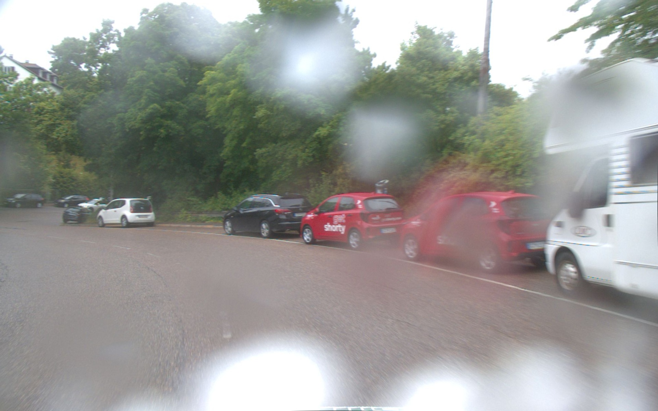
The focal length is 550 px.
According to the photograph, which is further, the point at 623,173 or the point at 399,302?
the point at 399,302

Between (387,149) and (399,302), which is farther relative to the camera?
(387,149)

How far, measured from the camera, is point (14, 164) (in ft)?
216

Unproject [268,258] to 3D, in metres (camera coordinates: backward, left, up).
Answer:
(-13.64, 1.64, -1.32)

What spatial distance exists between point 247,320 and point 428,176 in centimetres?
1311

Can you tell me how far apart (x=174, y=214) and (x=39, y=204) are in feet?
127

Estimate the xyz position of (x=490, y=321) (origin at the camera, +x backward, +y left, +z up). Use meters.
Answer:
(-6.75, -1.90, -1.39)

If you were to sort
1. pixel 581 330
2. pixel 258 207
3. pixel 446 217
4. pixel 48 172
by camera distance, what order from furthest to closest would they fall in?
1. pixel 48 172
2. pixel 258 207
3. pixel 446 217
4. pixel 581 330

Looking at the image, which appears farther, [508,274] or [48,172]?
[48,172]

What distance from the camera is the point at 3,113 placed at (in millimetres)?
54007

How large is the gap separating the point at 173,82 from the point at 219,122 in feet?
12.8

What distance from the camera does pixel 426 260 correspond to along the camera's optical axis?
12.5 metres

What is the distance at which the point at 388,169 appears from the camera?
21373 mm

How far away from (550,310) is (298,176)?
62.1ft

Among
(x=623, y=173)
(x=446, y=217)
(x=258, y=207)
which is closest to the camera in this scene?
(x=623, y=173)

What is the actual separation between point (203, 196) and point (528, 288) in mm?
26865

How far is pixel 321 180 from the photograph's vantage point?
27.6 m

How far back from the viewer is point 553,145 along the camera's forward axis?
8151 mm

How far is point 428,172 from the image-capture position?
19190 mm

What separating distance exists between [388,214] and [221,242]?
6.25 m

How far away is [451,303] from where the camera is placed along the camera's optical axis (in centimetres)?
784

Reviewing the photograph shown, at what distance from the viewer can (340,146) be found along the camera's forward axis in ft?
80.6

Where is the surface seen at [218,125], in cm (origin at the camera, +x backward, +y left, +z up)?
(-3107, 651, 412)
